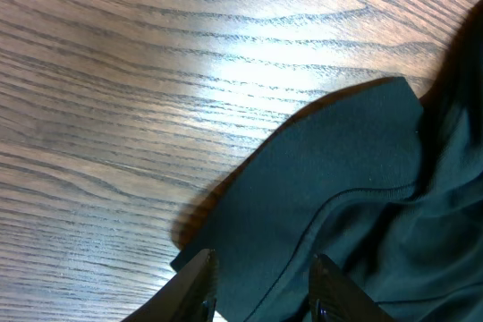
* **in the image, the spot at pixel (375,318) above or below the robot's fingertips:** Below
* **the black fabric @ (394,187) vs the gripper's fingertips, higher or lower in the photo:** Higher
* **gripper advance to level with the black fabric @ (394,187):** 0.081 metres
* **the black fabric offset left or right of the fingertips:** Right 0.079 metres
